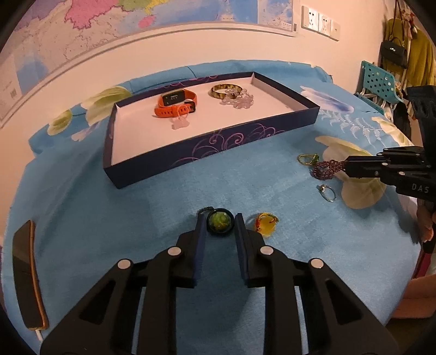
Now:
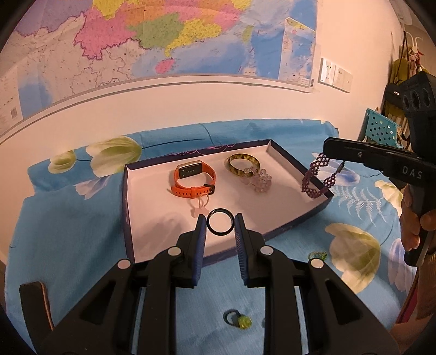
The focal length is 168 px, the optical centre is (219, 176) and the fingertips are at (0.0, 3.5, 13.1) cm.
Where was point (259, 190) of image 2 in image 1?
[241, 107]
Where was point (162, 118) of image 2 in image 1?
[149, 66]
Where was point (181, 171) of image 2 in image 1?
[165, 99]
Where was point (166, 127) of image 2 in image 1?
[153, 73]
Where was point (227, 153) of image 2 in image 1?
[210, 83]
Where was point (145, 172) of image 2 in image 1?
[134, 107]
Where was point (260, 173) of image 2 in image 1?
[242, 94]
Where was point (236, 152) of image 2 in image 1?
[219, 83]
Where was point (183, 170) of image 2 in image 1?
[167, 97]
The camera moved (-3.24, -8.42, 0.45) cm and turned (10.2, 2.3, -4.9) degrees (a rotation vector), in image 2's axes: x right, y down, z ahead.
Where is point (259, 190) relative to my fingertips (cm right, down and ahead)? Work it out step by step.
In image 1: (241, 107)
Lens distortion: too large to triangulate
Estimated depth ≈ 26.2 cm
Right of the camera ≈ 6.4 cm
Down from the camera ≈ 2.3 cm
From the fingertips = (right, down, depth) - fingertips = (6.4, 2.3, 26.2) - (0.0, 3.5, 13.1) = (6.4, -1.2, 13.1) cm
Would closing now pinch that exact spot? no
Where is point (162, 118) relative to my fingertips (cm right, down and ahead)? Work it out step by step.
In image 1: (149, 66)
Lens distortion: too large to triangulate
Estimated depth ≈ 31.9 cm
Right of the camera ≈ -11.6 cm
Down from the camera ≈ -11.8 cm
From the fingertips = (right, down, depth) - fingertips = (-11.6, -11.8, 31.9) - (0.0, 3.5, 13.1) = (-11.6, -15.3, 18.8) cm
Would closing now pinch that exact spot? no
